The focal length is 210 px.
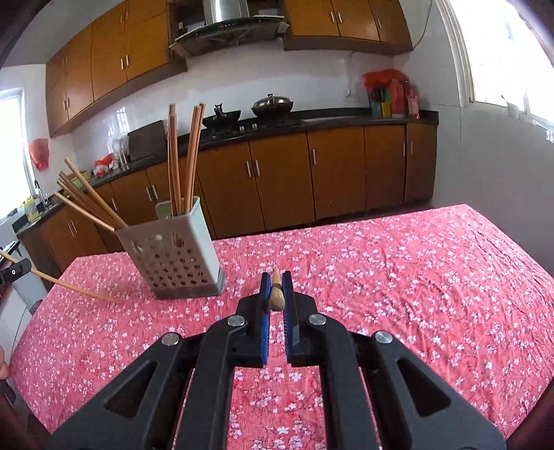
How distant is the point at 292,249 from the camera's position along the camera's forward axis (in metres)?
0.393

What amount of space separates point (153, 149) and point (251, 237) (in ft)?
5.838

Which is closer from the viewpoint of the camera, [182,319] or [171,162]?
[171,162]

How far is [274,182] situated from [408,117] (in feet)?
4.097

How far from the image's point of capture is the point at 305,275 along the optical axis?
328mm

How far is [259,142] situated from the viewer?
129.1cm

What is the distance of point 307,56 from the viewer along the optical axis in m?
1.460

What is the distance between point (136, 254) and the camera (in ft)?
0.869

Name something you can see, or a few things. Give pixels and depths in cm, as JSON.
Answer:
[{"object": "perforated utensil holder", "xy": [172, 260], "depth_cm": 27.5}]

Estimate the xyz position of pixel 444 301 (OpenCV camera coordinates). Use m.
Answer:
(0.236, 0.108, 0.218)

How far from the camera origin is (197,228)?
26.3cm

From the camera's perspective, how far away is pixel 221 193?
1.434 meters

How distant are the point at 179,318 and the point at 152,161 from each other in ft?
4.482

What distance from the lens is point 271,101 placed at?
133.8 cm

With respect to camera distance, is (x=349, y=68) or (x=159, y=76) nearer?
(x=159, y=76)

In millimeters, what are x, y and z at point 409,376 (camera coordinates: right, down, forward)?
(44, 51, 47)

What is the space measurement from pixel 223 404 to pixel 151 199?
1637 millimetres

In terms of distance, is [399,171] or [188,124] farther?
[188,124]
